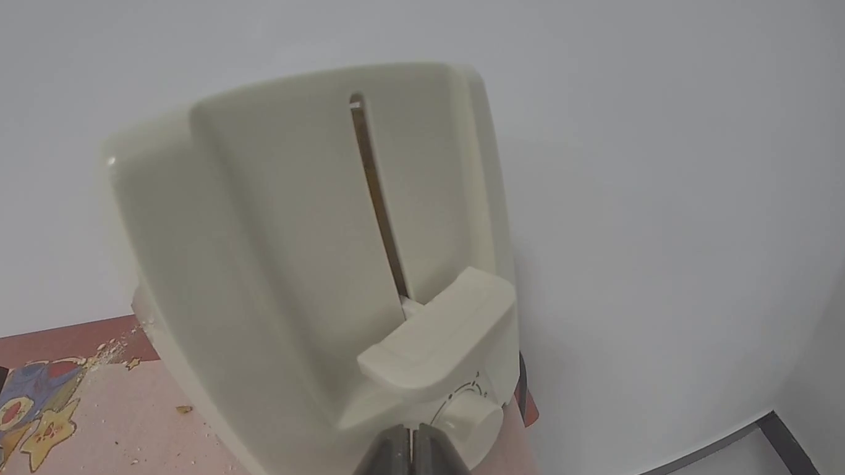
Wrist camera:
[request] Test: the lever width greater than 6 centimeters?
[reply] no
